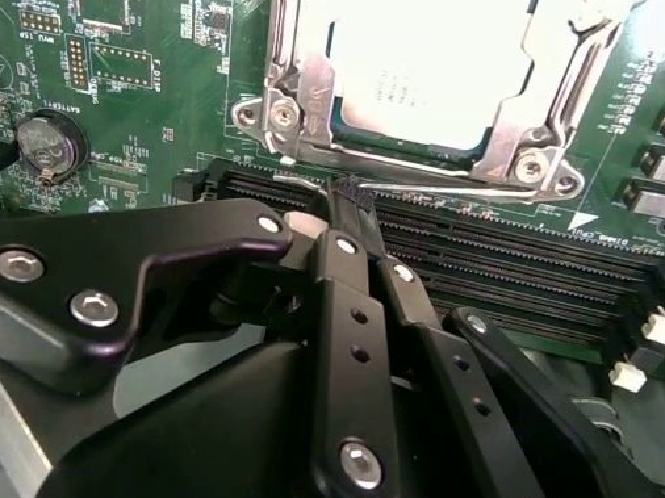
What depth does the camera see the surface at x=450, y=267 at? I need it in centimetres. About 16.9 cm
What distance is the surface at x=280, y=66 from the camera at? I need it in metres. About 0.138 m
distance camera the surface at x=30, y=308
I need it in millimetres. About 66 mm
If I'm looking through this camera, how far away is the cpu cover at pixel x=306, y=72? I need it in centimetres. About 13.7 cm
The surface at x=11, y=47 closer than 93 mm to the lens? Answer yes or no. No
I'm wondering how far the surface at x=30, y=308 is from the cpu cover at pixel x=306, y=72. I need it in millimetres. About 96 mm
